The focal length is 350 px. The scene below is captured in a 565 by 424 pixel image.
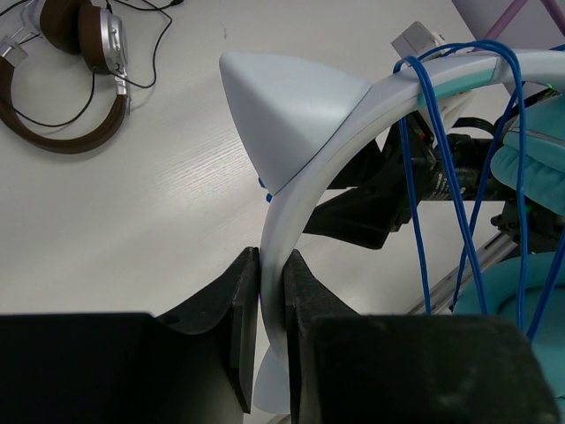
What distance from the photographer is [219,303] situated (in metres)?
0.087

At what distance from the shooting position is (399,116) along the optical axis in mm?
102

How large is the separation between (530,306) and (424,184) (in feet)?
0.382

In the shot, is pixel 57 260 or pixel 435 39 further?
pixel 57 260

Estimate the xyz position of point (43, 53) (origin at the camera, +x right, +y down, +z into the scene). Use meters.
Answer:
(-0.316, -0.214, 0.448)

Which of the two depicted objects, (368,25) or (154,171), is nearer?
(154,171)

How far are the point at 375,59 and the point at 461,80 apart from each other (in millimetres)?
557

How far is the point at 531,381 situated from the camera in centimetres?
3.0

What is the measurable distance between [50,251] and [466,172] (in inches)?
18.18

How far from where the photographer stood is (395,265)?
540 mm

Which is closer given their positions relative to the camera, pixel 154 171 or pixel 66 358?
pixel 66 358

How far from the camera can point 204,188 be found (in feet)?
1.573

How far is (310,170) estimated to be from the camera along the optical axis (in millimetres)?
107

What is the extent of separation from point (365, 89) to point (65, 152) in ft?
1.440

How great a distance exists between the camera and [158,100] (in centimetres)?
48.2

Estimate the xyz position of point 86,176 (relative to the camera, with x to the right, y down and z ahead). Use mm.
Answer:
(-256, -52, 440)

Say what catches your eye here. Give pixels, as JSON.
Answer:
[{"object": "thin blue cable", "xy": [410, 177]}]

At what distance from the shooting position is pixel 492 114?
0.643 m
